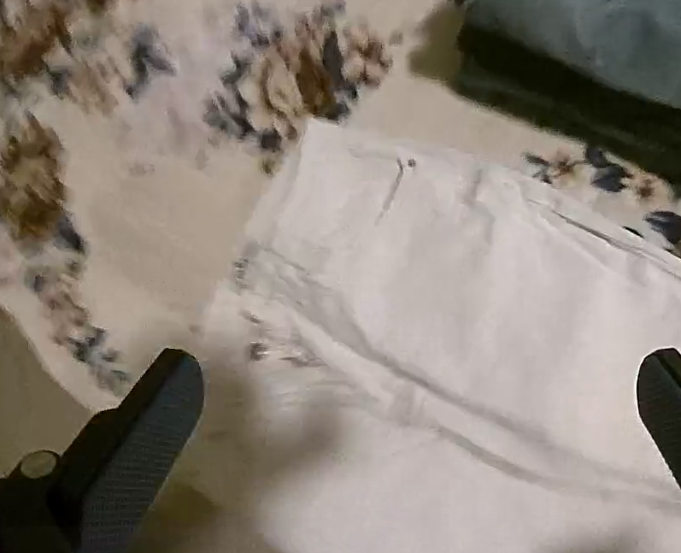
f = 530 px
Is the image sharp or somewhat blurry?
The image is somewhat blurry and soft in detail.
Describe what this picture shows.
Two dark gripper fingers are held open over a white garment or cloth lying on a floral-patterned fabric, with folded dark fabric at the top right.
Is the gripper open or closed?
Open
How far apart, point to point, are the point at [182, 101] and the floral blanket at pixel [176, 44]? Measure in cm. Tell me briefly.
Looks like 8.3 cm.
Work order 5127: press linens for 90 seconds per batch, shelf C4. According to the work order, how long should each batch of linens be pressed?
90 seconds
